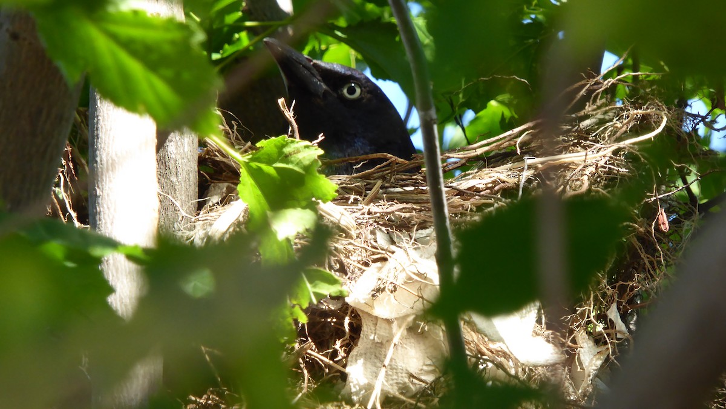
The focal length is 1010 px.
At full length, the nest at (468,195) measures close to 10.1 in.
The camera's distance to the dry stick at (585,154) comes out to 16.1 in.
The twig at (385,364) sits 13.4 in from the camera.
